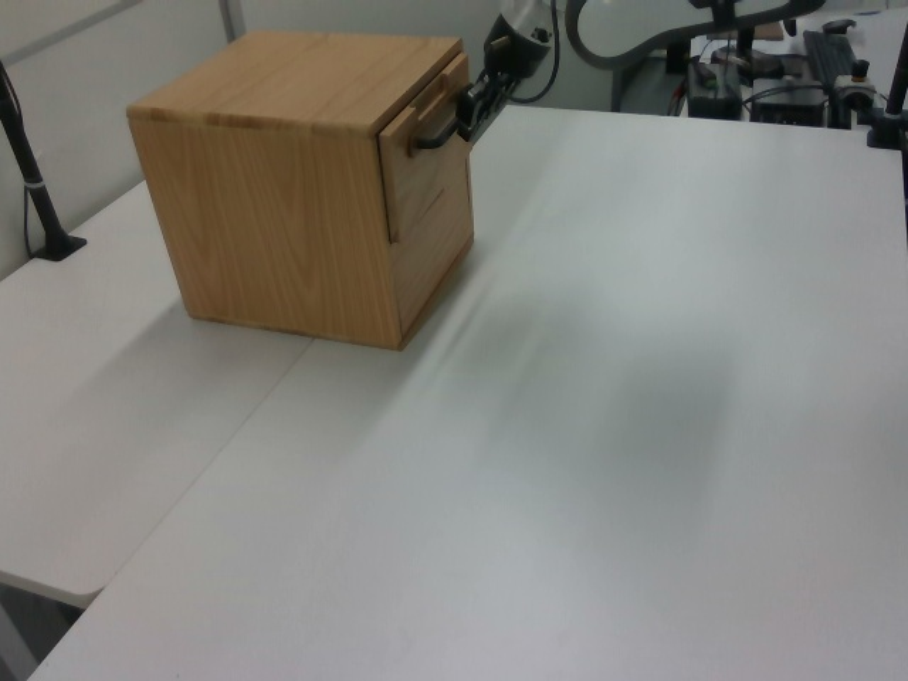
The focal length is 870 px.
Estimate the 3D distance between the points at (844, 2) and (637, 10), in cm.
20.1
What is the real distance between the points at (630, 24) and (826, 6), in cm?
18.9
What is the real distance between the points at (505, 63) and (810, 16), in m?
0.35
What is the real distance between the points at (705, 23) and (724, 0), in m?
0.03
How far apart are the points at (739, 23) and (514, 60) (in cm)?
28.5
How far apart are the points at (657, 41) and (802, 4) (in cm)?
14.0
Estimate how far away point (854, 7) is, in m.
0.86
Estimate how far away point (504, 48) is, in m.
1.05
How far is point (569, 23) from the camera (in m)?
0.92
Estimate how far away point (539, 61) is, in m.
1.07
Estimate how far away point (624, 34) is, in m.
0.89
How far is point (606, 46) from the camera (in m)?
0.90
